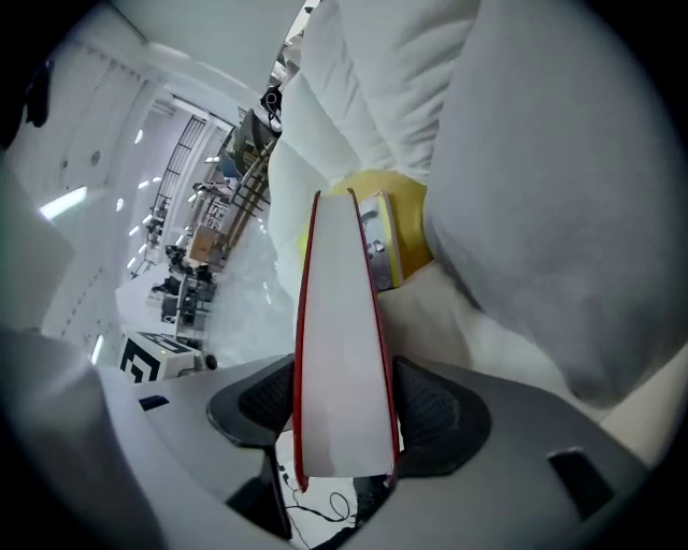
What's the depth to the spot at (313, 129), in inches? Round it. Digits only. 14
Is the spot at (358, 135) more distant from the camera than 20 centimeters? yes
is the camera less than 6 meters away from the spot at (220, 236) yes
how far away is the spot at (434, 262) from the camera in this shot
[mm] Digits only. 228
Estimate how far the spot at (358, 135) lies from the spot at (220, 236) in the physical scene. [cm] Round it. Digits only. 340
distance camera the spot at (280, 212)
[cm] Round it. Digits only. 54
